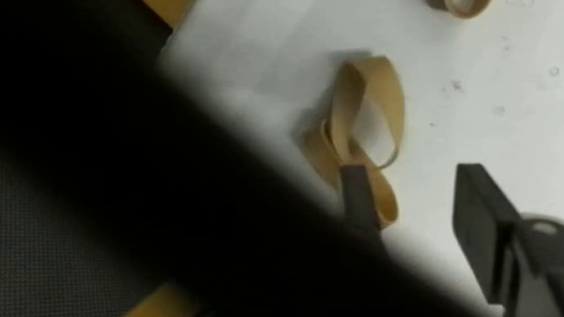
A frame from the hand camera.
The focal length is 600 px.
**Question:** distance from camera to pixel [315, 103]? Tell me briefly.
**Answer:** It's roughly 26.2cm from the lens.

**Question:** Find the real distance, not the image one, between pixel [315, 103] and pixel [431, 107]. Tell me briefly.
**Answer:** I get 5.0cm.

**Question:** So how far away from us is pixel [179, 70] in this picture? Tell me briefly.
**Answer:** 27.1cm.

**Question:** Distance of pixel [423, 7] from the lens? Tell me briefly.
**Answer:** The camera is 23.4cm from pixel [423, 7].

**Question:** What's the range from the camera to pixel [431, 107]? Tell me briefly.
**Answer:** Its depth is about 24.9cm.

